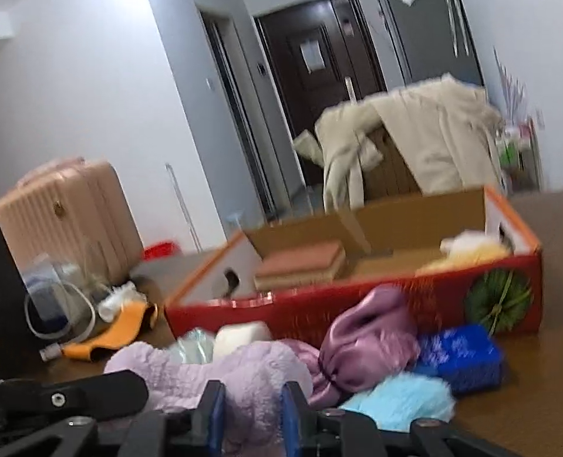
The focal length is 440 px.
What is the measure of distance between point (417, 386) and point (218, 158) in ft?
10.407

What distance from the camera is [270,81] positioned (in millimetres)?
4775

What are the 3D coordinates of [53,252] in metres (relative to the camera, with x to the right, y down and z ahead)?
(-0.398, 0.033, 0.693)

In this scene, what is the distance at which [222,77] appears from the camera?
3817mm

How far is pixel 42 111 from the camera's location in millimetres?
3147

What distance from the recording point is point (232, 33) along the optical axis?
4119mm

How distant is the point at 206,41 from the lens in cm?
345.2

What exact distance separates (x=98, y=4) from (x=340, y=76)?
9.015 ft

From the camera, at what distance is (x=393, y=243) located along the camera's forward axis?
0.545m

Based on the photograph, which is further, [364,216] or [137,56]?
[137,56]

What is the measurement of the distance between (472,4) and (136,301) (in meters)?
2.686

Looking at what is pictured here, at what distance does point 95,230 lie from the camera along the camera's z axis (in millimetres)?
703

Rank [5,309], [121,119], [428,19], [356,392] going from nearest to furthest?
[356,392]
[5,309]
[428,19]
[121,119]

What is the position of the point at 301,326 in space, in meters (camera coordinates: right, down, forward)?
(0.017, 0.081, 0.356)

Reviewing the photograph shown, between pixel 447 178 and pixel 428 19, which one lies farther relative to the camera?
pixel 428 19

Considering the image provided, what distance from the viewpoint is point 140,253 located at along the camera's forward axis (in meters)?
0.813

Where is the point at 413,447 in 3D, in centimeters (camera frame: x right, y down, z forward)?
(2.8, 4.5, 8.0)

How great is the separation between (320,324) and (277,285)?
17.1 cm

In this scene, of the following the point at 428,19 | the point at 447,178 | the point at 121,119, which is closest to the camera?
the point at 447,178

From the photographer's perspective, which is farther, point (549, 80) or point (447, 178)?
point (549, 80)

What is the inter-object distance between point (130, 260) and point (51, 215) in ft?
0.567

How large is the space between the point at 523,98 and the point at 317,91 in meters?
3.173

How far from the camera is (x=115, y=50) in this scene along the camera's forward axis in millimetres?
2830
